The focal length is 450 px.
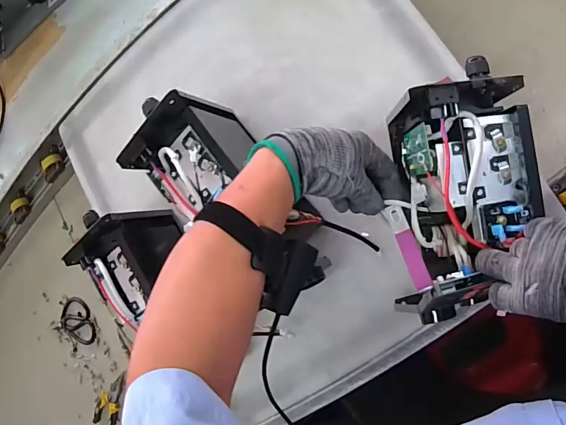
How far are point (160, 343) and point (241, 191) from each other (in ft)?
0.455

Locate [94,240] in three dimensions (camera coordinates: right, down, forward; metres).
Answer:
(-0.258, 0.042, 0.569)

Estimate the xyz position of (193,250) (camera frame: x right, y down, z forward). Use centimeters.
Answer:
(-6.8, 2.9, 33.2)

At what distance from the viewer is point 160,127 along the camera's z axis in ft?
1.629

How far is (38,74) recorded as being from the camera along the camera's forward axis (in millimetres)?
751

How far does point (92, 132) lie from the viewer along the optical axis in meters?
0.728

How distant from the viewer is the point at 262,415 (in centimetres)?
65.0

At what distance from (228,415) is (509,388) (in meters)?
0.688

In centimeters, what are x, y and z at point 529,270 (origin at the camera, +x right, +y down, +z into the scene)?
(19.1, 5.1, 31.7)

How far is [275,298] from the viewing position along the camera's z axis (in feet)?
1.308

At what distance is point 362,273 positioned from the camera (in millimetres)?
579

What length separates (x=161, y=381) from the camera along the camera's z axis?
282 mm

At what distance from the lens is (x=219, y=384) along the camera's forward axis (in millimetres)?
312

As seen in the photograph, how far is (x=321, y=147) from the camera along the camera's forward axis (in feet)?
1.312
